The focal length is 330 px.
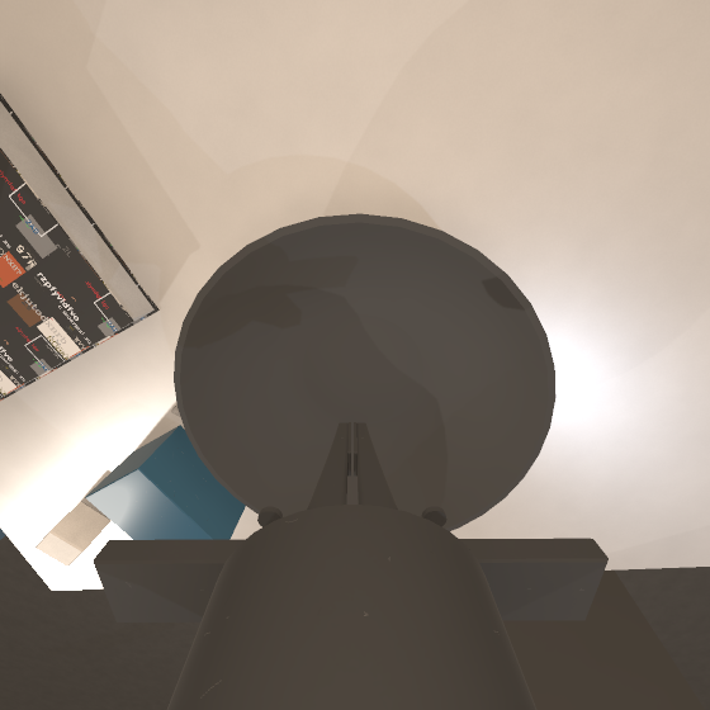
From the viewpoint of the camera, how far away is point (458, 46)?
0.138m

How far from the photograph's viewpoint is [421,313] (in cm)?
17.7

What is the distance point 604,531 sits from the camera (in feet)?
0.774

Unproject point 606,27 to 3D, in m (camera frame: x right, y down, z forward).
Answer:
(0.101, -0.132, 0.132)

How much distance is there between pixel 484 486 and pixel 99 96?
0.272m

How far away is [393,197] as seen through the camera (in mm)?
162

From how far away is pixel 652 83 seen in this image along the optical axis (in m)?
0.137

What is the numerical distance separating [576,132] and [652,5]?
0.149ft

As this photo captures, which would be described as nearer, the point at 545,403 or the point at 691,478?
the point at 545,403

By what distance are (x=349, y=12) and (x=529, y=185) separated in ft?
0.352

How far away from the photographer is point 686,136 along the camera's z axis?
0.143 metres

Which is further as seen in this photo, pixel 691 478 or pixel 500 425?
pixel 691 478

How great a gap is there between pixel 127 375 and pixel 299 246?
160 mm

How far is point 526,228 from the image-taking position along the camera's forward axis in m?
0.163

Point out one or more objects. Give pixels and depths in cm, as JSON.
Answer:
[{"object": "cube", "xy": [72, 534], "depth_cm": 24.9}, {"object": "block", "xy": [167, 495], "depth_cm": 19.6}, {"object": "bowl", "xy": [370, 358], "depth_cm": 19.3}]

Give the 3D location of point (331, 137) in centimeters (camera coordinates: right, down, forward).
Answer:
(-1.1, -10.2, 15.4)

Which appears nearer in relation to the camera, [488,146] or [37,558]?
[488,146]

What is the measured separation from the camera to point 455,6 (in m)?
0.133
